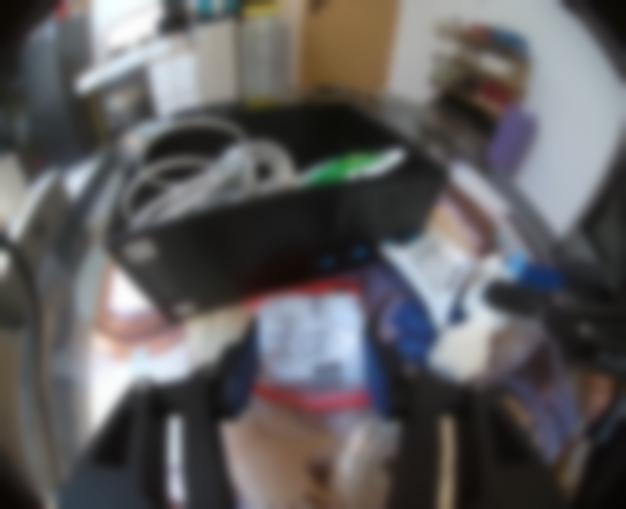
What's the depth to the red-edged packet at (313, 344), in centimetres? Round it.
10
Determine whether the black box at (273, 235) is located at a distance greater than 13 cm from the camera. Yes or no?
No
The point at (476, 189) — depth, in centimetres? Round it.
25
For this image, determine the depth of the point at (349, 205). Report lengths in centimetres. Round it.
11
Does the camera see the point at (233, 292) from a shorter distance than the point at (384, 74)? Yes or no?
Yes
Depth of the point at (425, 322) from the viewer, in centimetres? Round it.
14
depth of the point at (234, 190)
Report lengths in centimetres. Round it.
12
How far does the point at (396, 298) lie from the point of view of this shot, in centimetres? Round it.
15
